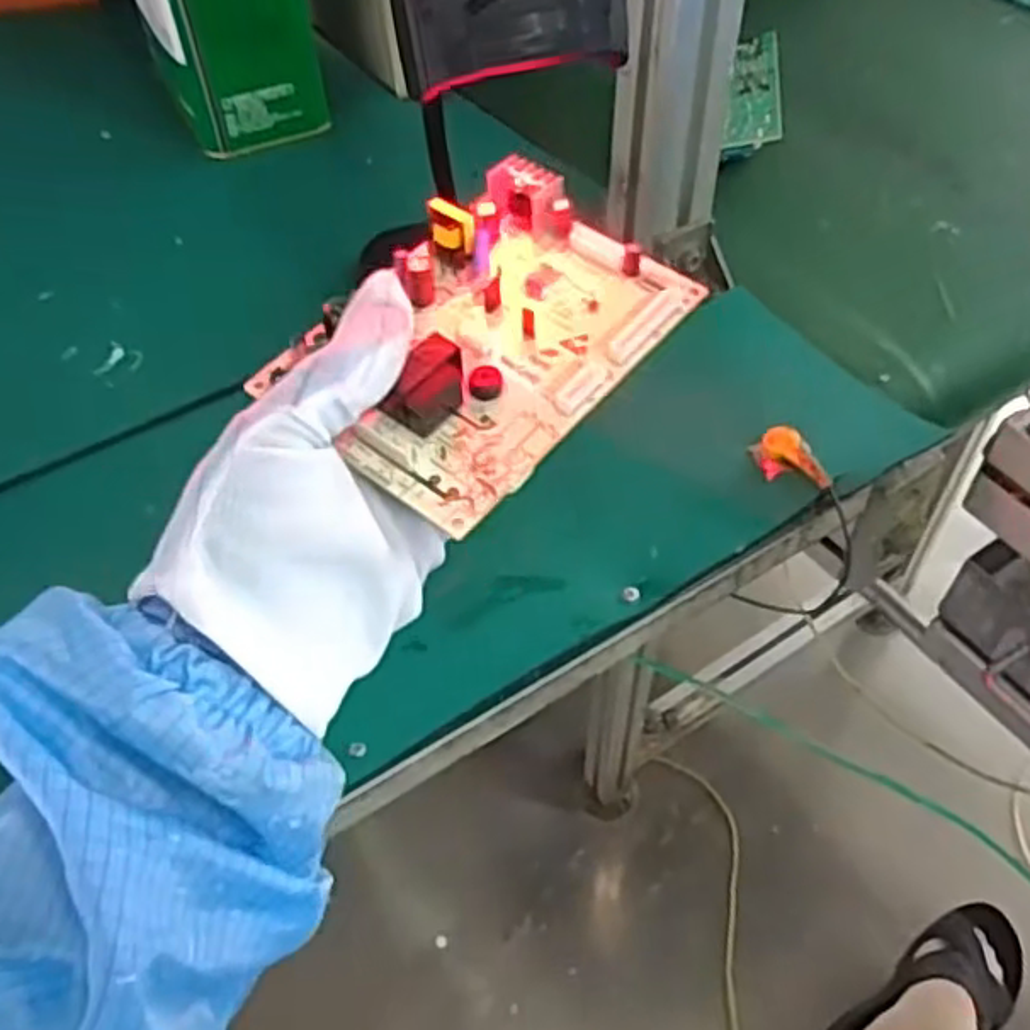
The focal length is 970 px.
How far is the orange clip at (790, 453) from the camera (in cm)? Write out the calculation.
Edges: (778, 425), (821, 490)
Physical size ≈ 3.5 cm
Size in pixels = √((821 - 778)² + (490 - 425)²) = 78 px
Distance from the camera = focal length · physical size / size in pixels = 970 · 3.5 / 78 = 43.5 cm
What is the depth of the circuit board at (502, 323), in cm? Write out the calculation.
Edges: (563, 177), (345, 463)
Physical size ≈ 12.5 cm
Size in pixels = √((563 - 345)² + (463 - 177)²) = 360 px
Distance from the camera = focal length · physical size / size in pixels = 970 · 12.5 / 360 = 33.7 cm
